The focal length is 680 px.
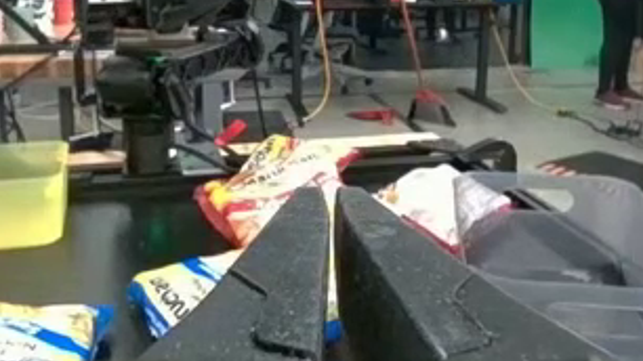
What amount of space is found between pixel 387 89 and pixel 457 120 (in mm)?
899

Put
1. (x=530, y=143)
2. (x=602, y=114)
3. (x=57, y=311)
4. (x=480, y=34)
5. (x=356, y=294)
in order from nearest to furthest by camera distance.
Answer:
(x=356, y=294) → (x=57, y=311) → (x=530, y=143) → (x=602, y=114) → (x=480, y=34)

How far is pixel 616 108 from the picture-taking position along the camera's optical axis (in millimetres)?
4709

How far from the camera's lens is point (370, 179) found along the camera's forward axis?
2.606 feet

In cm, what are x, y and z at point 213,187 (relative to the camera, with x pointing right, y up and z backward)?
(-11.1, -0.7, -70.5)

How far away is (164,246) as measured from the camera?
614 mm

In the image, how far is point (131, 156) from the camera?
750 mm

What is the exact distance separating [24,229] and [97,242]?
6.5 centimetres

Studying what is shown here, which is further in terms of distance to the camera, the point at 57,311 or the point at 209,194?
the point at 209,194

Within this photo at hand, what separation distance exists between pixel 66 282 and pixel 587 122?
4294 millimetres

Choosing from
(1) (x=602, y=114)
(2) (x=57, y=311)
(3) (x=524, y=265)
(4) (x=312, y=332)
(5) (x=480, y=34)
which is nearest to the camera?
(4) (x=312, y=332)

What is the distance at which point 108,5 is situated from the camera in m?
0.545

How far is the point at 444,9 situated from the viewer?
487.6 centimetres

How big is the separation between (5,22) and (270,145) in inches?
62.39

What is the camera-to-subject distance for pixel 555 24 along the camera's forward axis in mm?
5492

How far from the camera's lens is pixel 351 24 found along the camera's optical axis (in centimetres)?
537.0

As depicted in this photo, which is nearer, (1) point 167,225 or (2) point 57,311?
(2) point 57,311

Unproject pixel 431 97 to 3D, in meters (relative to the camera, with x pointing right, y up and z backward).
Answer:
(0.771, 0.594, -4.902)

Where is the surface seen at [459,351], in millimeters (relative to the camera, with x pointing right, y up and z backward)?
(12, -15, -64)

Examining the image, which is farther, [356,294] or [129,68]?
[129,68]

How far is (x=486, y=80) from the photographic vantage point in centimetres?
517.1

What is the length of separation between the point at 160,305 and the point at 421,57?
5256 millimetres

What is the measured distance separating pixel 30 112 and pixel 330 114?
2408 mm
